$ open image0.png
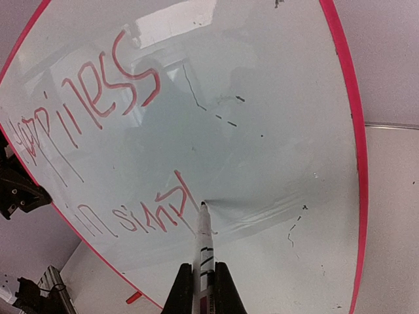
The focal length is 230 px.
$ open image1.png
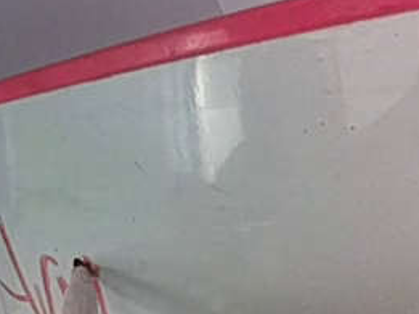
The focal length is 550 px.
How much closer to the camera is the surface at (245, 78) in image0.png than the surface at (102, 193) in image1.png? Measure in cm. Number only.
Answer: 3.0
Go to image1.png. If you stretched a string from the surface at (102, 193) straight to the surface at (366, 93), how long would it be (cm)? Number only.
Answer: 6.7
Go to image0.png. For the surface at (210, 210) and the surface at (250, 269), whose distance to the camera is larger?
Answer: surface at (250, 269)
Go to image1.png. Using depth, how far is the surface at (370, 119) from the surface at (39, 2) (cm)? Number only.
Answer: 59.7
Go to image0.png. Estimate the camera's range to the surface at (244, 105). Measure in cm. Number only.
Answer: 10.6
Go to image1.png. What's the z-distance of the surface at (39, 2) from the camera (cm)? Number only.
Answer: 61.6
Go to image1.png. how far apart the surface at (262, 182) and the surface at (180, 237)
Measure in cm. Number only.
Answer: 2.7
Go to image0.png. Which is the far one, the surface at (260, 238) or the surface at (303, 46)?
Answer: surface at (260, 238)
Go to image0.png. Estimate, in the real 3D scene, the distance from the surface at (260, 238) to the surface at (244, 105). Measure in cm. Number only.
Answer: 9.9
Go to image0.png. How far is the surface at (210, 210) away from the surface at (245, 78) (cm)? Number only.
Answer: 9.0
